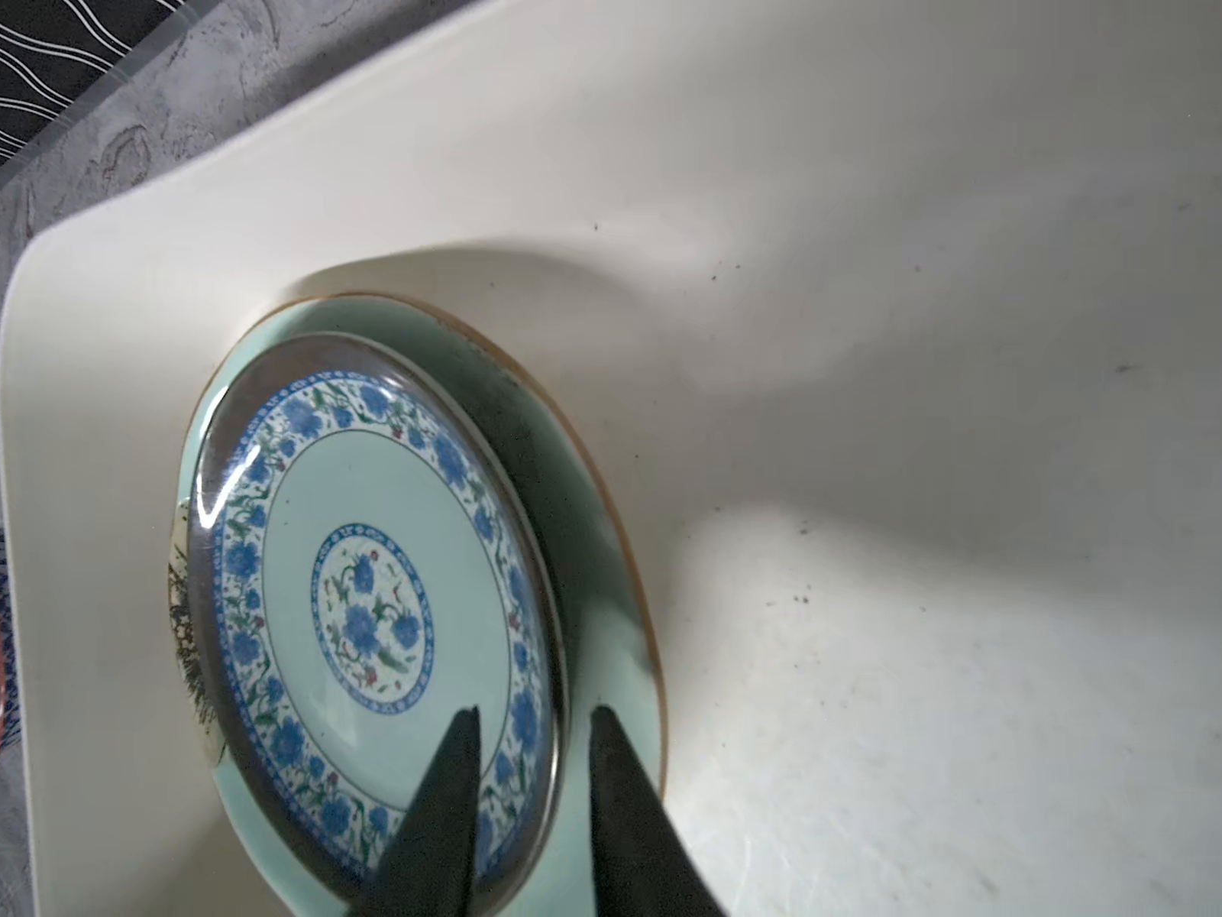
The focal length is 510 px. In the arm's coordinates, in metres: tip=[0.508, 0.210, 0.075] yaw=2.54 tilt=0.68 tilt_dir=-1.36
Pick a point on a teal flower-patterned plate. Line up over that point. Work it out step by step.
Teal flower-patterned plate: at (373, 606)
Spot straight below the gripper: (575, 692)
Offset right in the image ≈ -0.071 m
Offset up in the image ≈ 0.005 m
Image right, in the arm's axes = (cos(yaw), sin(yaw)) = (cos(2.54), sin(2.54)) = (-0.824, 0.566)
Image up, in the arm's axes = (-sin(yaw), cos(yaw)) = (-0.566, -0.824)
Move = offset right × image right + offset up × image up = -0.071 × (-0.824, 0.566) + 0.005 × (-0.566, -0.824) = (0.056, -0.044) m
Target = tip + move = (0.508, 0.210) + (0.056, -0.044) = (0.564, 0.166) m
Length of the move = √(0.056² + (-0.044)²) = 0.071 m
Lined up already (within 0.02 m)? 0.071 ≥ 0.02, so no
